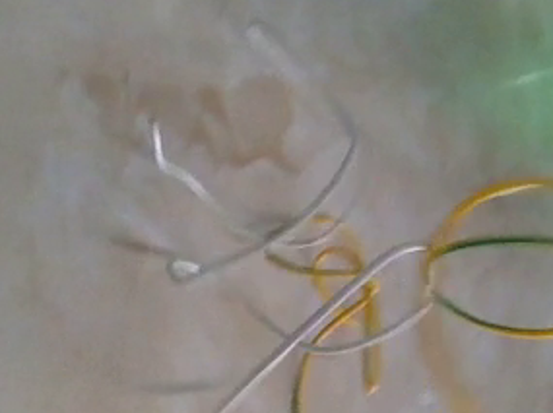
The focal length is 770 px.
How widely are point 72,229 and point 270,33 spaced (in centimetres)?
9.1

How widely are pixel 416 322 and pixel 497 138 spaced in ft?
0.340

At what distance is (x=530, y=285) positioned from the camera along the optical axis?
359mm

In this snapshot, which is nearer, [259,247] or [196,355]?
[196,355]

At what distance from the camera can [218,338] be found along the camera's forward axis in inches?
7.74

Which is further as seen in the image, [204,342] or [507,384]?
[507,384]

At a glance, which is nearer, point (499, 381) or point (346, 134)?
point (346, 134)

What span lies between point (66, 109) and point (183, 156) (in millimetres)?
36

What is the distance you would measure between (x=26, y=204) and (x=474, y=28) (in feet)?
0.753

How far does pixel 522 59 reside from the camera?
0.367 m

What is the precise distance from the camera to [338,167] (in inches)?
9.63

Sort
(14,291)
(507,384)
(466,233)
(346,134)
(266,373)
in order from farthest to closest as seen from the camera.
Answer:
1. (507,384)
2. (466,233)
3. (346,134)
4. (266,373)
5. (14,291)

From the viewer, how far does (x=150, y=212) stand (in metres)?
0.181

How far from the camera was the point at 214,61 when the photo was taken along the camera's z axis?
0.667 feet

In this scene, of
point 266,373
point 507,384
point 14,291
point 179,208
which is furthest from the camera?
point 507,384

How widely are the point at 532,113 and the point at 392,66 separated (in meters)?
0.125

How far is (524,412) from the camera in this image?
1.139ft

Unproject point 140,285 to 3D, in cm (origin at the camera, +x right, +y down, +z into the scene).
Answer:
(-3.2, 1.9, 17.7)

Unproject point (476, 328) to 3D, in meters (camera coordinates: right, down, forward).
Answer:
(0.079, 0.049, 0.314)

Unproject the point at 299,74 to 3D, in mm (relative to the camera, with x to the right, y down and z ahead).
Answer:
(6, -39, 232)

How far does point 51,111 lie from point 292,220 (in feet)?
0.281

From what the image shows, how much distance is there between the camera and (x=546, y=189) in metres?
0.380

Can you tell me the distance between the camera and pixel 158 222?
183 mm
